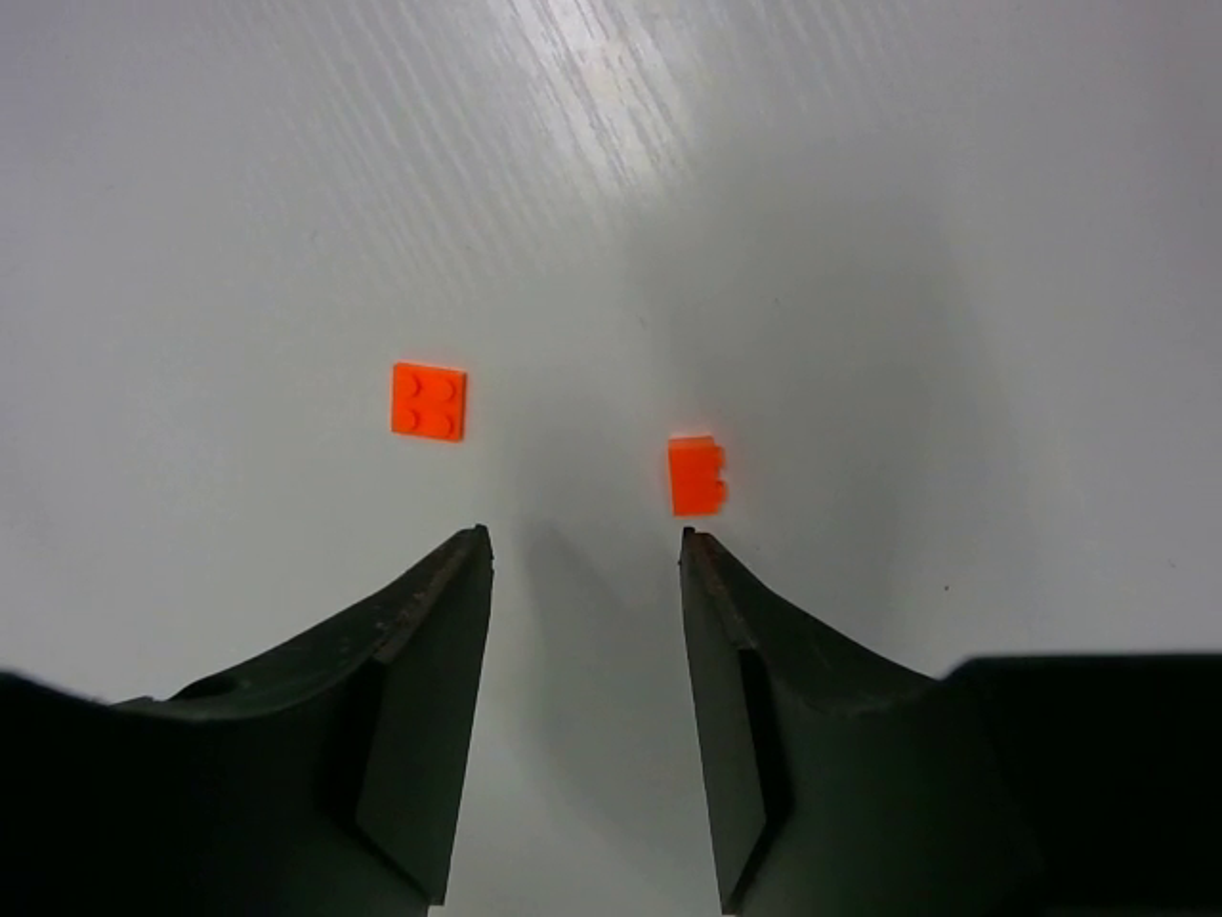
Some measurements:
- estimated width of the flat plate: 0.017 m
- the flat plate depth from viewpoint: 0.169 m
